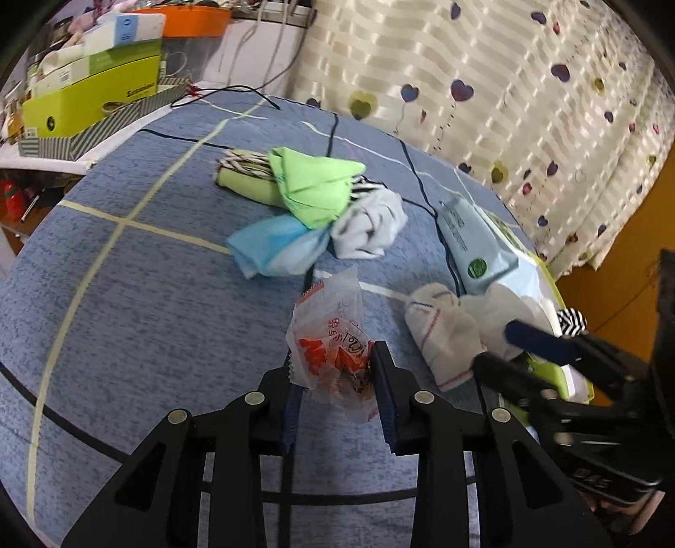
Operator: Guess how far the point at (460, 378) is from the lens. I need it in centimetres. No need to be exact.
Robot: 16 cm
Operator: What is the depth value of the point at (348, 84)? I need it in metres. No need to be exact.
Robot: 0.47 m
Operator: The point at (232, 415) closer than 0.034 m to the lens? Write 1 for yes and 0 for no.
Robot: 0
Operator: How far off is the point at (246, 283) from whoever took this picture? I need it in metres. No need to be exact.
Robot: 0.17 m
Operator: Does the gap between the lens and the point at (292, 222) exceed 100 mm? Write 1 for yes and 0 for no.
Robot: 1
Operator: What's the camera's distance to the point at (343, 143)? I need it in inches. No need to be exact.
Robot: 15 in
